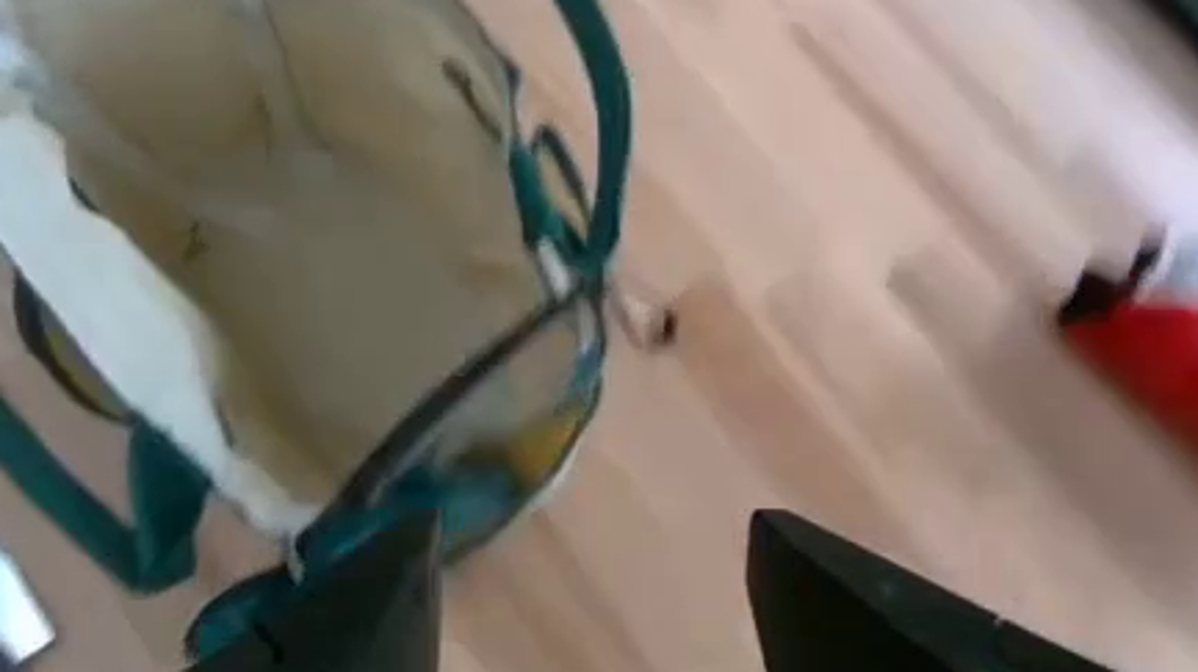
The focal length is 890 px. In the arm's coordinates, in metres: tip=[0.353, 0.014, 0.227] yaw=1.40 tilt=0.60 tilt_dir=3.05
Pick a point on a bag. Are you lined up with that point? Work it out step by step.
Bag: pixel (264, 253)
Where the gripper would land if lowered straight down: (582, 584)
Gap right in the image ≈ -0.130 m
Gap up in the image ≈ 0.132 m
Image right, in the arm's axes = (cos(yaw), sin(yaw)) = (cos(1.40), sin(1.40)) = (0.170, 0.985)
Image up, in the arm's axes = (-sin(yaw), cos(yaw)) = (-0.985, 0.170)
Move = gap right * image right + gap up * image up = -0.130 * (0.170, 0.985) + 0.132 * (-0.985, 0.170) = (-0.152, -0.106) m
Goal = tip + move = (0.353, 0.014) + (-0.152, -0.106) = (0.201, -0.092) m
Length of the move = sqrt((-0.152)^2 + (-0.106)^2) = 0.185 m
Lined up (within 0.02 m)? 0.185 >= 0.02, so no
